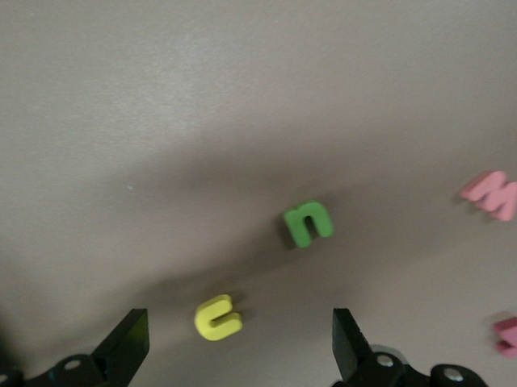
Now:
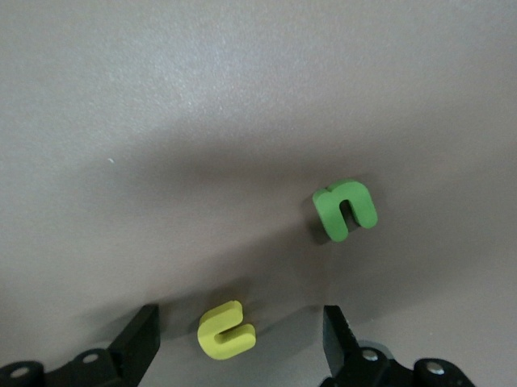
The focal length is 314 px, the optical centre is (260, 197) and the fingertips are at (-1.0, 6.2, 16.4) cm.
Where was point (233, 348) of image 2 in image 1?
[223, 331]
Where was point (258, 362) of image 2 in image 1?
[244, 343]
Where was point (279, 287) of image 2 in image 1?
[260, 283]
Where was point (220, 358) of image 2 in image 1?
[213, 339]
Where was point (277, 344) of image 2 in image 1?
[260, 328]
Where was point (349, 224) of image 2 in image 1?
[312, 234]
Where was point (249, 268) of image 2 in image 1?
[235, 268]
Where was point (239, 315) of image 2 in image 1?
[228, 306]
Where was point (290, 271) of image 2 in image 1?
[267, 270]
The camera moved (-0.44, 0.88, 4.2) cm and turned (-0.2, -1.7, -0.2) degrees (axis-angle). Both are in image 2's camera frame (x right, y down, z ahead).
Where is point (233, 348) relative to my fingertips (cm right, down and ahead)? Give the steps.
In image 1: (223, 331)
Lens distortion: small
Without the rotation = (223, 331) rotated by (0.2, 1.7, 0.2) degrees = (232, 329)
Disparity in y = 329 - 348 = -19 px
Pixels from centre = 329 - 197 = 132 px
Depth = (focal length * move down - pixels from centre * move ahead) / disparity = (314 * 0.88 - 132 * 4.2) / (-19) = (276.32 - 554.4) / (-19) = -278.08 / (-19) = 14.6 cm
Right of the camera = (x - centre x) * depth / focal length = (233 - 260) * 14.6 / 314 = -1.3 cm
Down from the camera = (y - centre y) * depth / focal length = (348 - 197) * 14.6 / 314 = 7.0 cm
Offset = (right, down, depth) - fingertips = (-1.3, 7.0, 14.6) - (-1.0, 6.2, 16.4) = (-0.3, 0.8, -1.8) cm
Would the fingertips close on that exact spot? yes
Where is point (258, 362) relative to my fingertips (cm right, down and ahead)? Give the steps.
In image 1: (244, 343)
Lens distortion: small
Without the rotation = (244, 343) rotated by (0.2, 1.7, 0.2) degrees = (253, 341)
Disparity in y = 341 - 362 = -21 px
Pixels from centre = 341 - 197 = 144 px
Depth = (focal length * move down - pixels from centre * move ahead) / disparity = (314 * 0.88 - 144 * 4.2) / (-21) = (276.32 - 604.8) / (-21) = -328.48 / (-21) = 15.6 cm
Right of the camera = (x - centre x) * depth / focal length = (258 - 260) * 15.6 / 314 = -0.1 cm
Down from the camera = (y - centre y) * depth / focal length = (362 - 197) * 15.6 / 314 = 8.2 cm
Offset = (right, down, depth) - fingertips = (-0.1, 8.2, 15.6) - (-1.0, 6.2, 16.4) = (0.9, 2.0, -0.8) cm
Would the fingertips close on that exact spot? no
